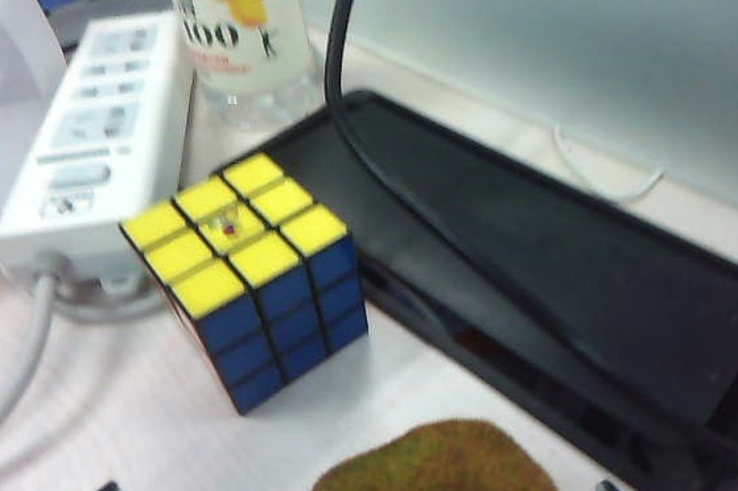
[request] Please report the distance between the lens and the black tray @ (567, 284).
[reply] 240 millimeters
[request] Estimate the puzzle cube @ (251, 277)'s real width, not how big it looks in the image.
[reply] 57 millimeters
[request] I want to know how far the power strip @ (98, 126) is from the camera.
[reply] 268 millimeters
